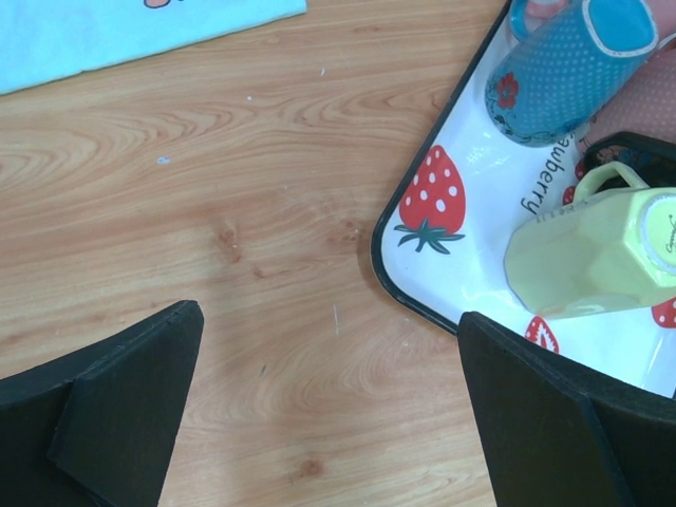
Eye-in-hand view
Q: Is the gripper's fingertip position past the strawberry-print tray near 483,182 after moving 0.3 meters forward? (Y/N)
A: Y
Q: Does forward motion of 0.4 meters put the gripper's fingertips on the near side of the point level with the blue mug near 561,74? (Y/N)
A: N
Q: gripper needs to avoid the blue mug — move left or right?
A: left
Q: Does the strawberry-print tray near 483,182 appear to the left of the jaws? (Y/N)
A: N
